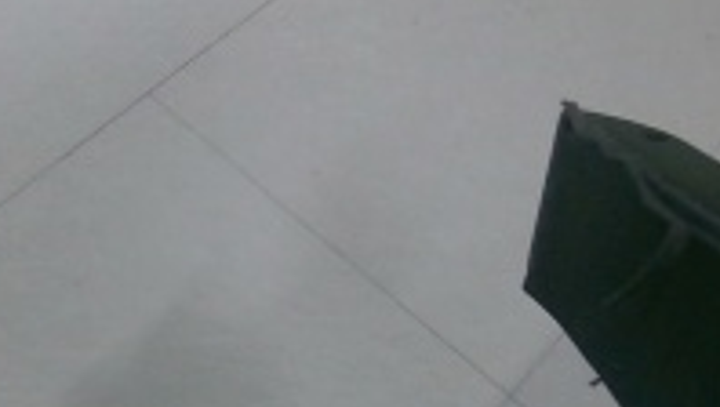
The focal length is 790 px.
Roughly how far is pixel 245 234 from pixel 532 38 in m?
0.083

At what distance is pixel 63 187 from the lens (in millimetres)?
151

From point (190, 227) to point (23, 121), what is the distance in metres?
0.044

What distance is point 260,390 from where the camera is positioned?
0.137 metres

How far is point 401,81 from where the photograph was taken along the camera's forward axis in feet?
0.583

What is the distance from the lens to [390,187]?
0.163m

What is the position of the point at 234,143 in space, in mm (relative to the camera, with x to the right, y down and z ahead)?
(-26, -12, 163)

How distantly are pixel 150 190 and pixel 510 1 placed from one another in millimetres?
96

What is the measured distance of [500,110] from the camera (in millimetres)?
178

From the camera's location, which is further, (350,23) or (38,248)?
(350,23)

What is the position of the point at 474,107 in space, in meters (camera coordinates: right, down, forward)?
(0.023, -0.020, 0.177)

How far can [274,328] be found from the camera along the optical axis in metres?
0.143

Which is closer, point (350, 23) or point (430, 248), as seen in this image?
point (430, 248)

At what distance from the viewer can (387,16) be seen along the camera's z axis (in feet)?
0.614

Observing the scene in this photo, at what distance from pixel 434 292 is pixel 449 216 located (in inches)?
0.67

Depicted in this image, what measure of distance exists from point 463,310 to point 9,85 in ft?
0.344

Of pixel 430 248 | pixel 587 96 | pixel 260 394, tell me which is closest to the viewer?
pixel 260 394

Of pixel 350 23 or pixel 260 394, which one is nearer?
pixel 260 394

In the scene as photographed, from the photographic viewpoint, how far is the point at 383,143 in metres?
0.169

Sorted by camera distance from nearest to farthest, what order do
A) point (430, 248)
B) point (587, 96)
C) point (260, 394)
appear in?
point (260, 394), point (430, 248), point (587, 96)

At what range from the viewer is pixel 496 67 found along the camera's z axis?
184 mm

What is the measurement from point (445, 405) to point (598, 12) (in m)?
0.103

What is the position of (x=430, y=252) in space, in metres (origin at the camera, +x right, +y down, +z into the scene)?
(0.013, 0.009, 0.157)
